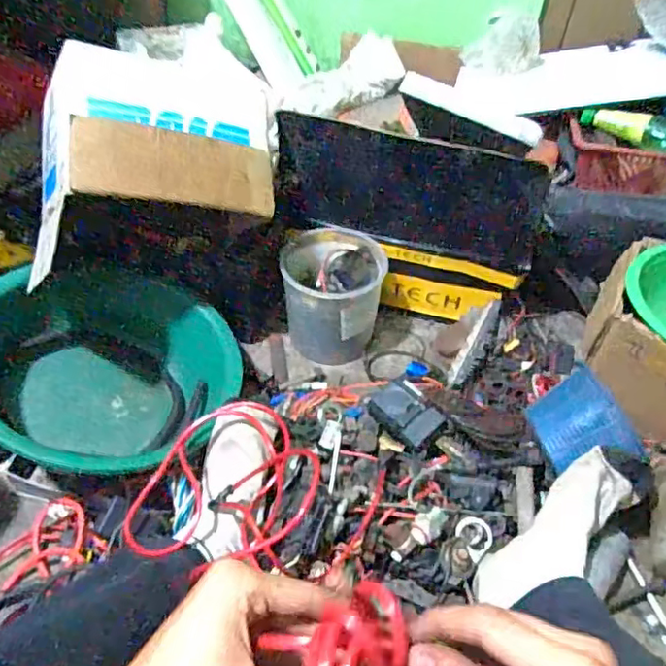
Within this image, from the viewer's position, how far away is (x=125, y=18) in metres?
0.997

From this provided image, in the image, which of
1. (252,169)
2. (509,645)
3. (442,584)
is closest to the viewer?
(509,645)

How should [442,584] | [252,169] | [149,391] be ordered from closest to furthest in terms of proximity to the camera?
[442,584] < [252,169] < [149,391]

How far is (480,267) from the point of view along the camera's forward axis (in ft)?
3.218

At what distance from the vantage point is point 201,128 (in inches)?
30.87

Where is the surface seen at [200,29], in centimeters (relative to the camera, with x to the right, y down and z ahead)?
(-24.4, -55.9, 109.6)

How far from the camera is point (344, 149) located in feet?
3.050

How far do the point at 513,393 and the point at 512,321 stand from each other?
0.407 ft

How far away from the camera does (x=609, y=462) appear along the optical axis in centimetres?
69.3

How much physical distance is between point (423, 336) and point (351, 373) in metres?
0.149

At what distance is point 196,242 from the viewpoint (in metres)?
0.908

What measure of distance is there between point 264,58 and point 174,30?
0.594 feet

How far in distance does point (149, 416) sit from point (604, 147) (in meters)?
0.842

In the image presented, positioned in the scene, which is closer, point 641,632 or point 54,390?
point 641,632

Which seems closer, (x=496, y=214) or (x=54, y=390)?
(x=54, y=390)

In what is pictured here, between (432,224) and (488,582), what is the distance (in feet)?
1.784

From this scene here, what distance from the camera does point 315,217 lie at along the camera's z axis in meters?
0.964

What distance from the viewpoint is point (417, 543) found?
0.718 m

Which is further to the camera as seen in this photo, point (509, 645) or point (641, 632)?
point (641, 632)

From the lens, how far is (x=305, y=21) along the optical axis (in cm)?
113.8

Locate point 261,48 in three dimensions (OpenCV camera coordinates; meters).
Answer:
(-0.127, -0.507, 1.059)

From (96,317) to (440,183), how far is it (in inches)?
22.12

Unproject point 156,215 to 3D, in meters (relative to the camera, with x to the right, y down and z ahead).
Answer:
(-0.258, -0.172, 0.870)
